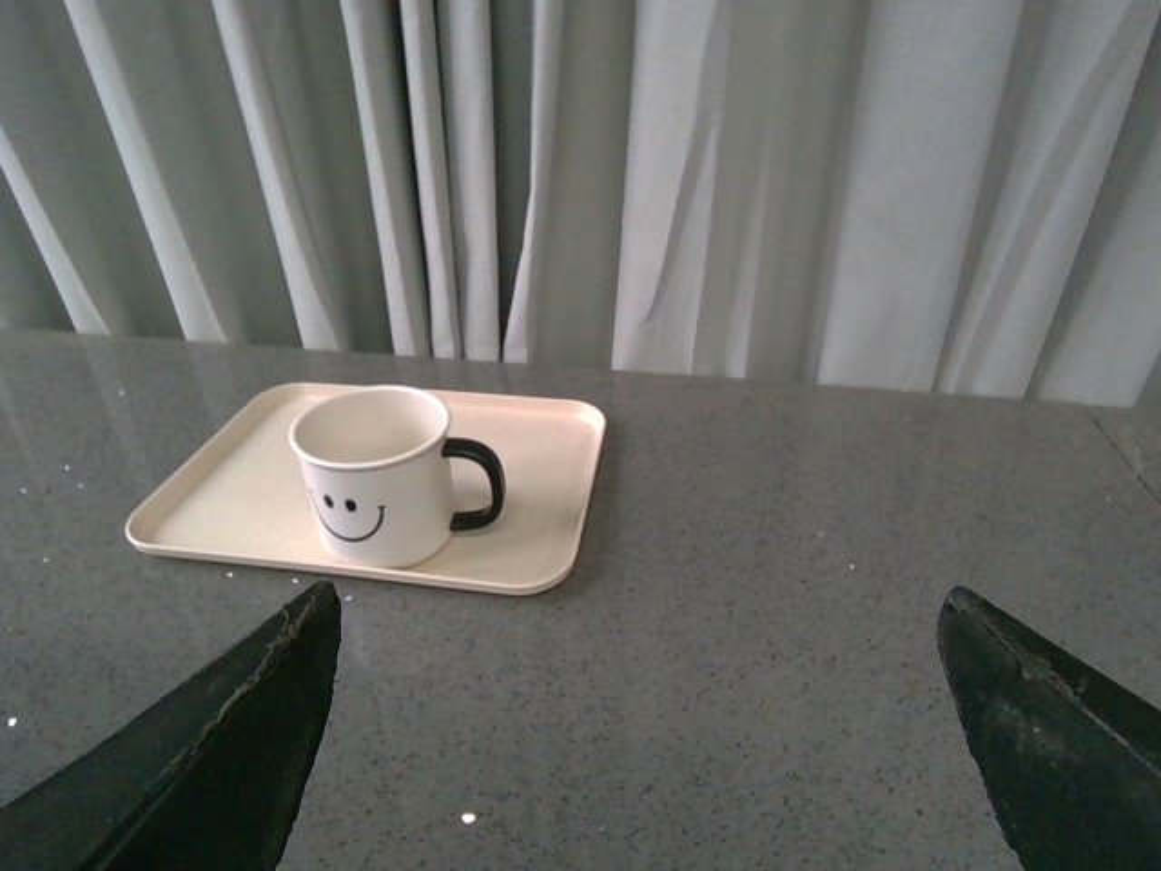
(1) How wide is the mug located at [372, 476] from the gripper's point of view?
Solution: approximately 10.5 centimeters
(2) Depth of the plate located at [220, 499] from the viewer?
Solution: approximately 51.7 centimeters
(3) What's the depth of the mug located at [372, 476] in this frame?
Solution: approximately 40.1 centimeters
